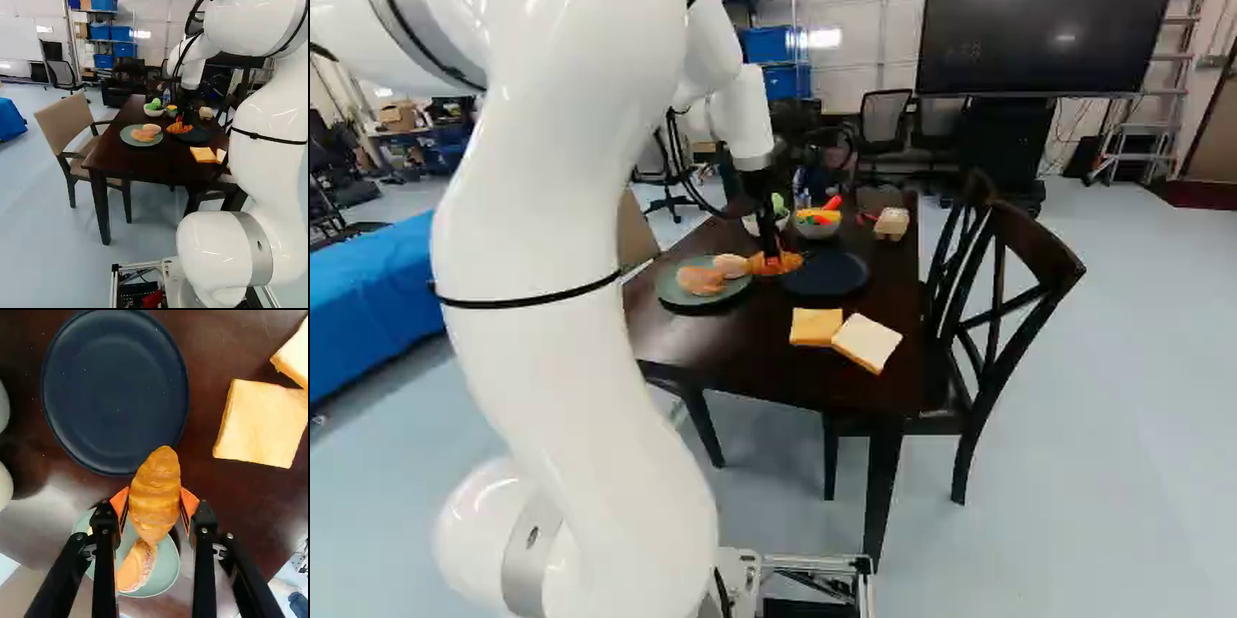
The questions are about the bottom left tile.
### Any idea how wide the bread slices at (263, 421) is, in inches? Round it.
Around 4 in across.

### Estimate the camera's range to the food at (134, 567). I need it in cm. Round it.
Estimated at 29 cm.

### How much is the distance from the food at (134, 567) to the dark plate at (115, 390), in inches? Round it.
roughly 13 in

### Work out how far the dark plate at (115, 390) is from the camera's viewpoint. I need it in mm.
254 mm, roughly.

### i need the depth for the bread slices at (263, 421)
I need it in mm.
Depth: 214 mm.

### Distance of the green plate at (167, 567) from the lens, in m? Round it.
Maybe 0.34 m.

